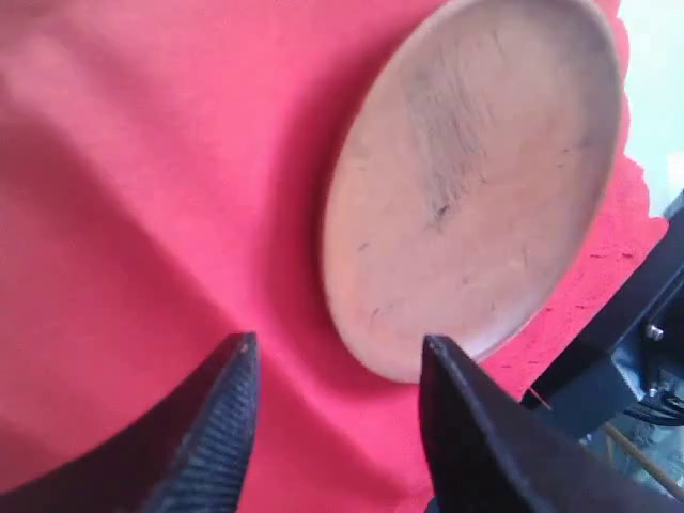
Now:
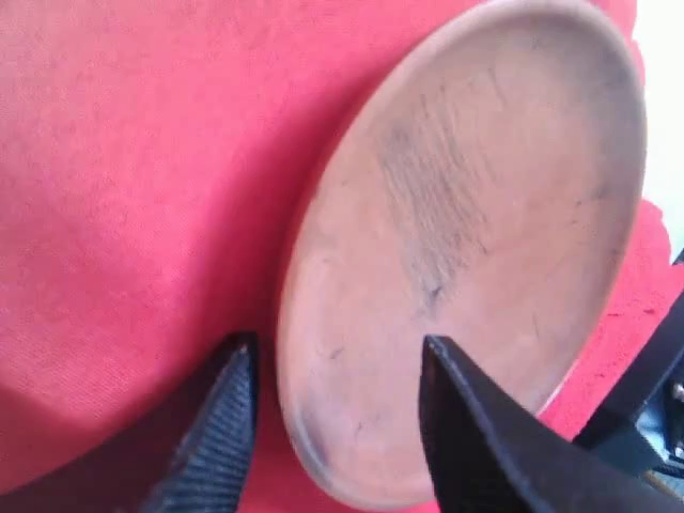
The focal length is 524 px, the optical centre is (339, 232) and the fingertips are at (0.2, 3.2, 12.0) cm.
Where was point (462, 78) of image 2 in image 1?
[471, 36]
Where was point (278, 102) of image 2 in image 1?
[333, 44]
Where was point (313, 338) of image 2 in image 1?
[347, 231]
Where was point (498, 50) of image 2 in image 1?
[500, 16]
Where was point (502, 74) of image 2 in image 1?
[504, 35]
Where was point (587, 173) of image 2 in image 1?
[573, 124]
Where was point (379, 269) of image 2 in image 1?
[400, 180]
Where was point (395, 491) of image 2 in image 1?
[402, 365]
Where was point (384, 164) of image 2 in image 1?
[408, 98]
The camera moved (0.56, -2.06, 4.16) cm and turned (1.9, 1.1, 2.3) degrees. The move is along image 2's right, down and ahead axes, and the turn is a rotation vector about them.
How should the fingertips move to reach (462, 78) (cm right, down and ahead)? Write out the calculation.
Match in image 1: (471, 36)
Lens distortion: small
Corrected for the turn = (471, 36) rotated by (-1.9, -1.1, -2.3) degrees = (451, 52)
Disparity in y = 52 - 78 = -26 px
Pixels from centre = 52 - 232 = -180 px
Depth = (focal length × move down - pixels from centre × move ahead) / disparity = (524 × (-2.06) - (-180) × 4.16) / (-26) = (-1079.44 - (-748.8)) / (-26) = -330.64 / (-26) = 12.7 cm
Right of the camera = (x - centre x) × depth / focal length = (462 - 339) × 12.7 / 524 = 3.0 cm
Down from the camera = (y - centre y) × depth / focal length = (78 - 232) × 12.7 / 524 = -3.7 cm
From the fingertips = (right, down, depth) - fingertips = (3.0, -3.7, 12.7) - (0.2, 3.2, 12.0) = (2.8, -6.9, 0.7) cm
If I closed now, would that point be between the fingertips? no
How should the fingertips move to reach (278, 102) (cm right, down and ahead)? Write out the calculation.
Match in image 1: (333, 44)
Lens distortion: small
Corrected for the turn = (333, 44) rotated by (-1.9, -1.1, -2.3) degrees = (316, 64)
Disparity in x = 316 - 278 = 38 px
Pixels from centre = 316 - 339 = -23 px
Depth = (focal length × move right - pixels from centre × move ahead) / disparity = (524 × 0.56 - (-23) × 4.16) / 38 = (293.44 - (-95.68)) / 38 = 389.12 / 38 = 10.2 cm
Right of the camera = (x - centre x) × depth / focal length = (278 - 339) × 10.2 / 524 = -1.2 cm
Down from the camera = (y - centre y) × depth / focal length = (102 - 232) × 10.2 / 524 = -2.5 cm
From the fingertips = (right, down, depth) - fingertips = (-1.2, -2.5, 10.2) - (0.2, 3.2, 12.0) = (-1.4, -5.7, -1.8) cm
If I closed now, would that point be between the fingertips? no
